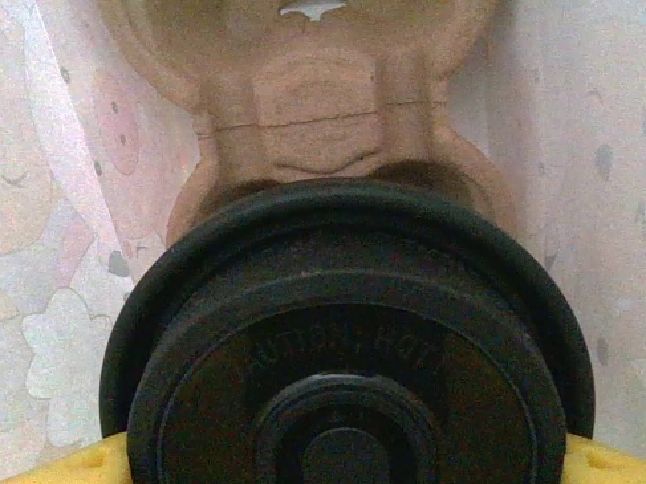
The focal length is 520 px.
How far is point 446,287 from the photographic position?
2.86 inches

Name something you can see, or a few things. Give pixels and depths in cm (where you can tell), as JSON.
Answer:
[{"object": "brown cardboard carrier", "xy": [316, 76]}, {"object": "round black lid", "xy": [344, 394], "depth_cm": 7.4}]

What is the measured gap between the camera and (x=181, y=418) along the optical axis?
77 millimetres

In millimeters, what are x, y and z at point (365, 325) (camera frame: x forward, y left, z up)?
(75, -6, -12)

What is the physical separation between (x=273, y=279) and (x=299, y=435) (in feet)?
0.079

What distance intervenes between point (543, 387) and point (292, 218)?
4.7 cm

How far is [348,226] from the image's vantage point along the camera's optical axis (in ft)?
0.283

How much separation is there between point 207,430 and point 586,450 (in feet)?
0.197

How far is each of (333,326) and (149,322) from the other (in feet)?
0.119

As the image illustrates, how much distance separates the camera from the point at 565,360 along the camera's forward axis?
90 millimetres

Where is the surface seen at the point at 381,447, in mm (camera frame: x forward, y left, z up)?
(74, -9, -30)

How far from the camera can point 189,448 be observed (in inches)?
3.09

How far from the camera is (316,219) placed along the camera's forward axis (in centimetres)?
8.6

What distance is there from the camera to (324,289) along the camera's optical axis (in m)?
0.072

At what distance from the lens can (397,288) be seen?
2.84 inches
